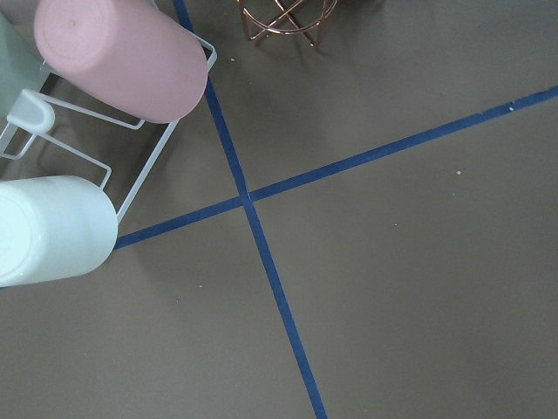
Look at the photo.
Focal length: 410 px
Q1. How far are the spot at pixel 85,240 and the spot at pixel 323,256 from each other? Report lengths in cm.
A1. 20.6

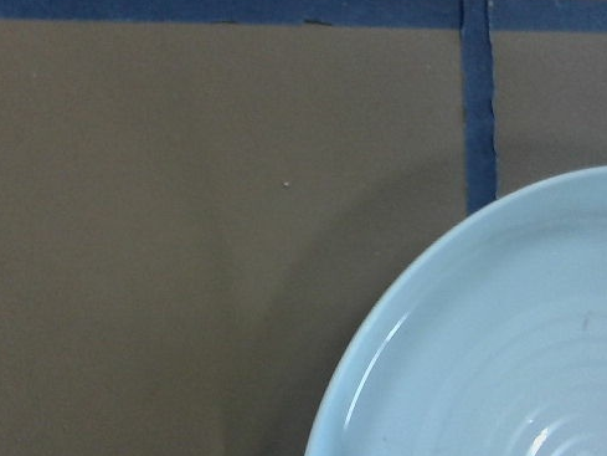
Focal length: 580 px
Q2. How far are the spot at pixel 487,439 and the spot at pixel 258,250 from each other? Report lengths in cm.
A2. 8.2

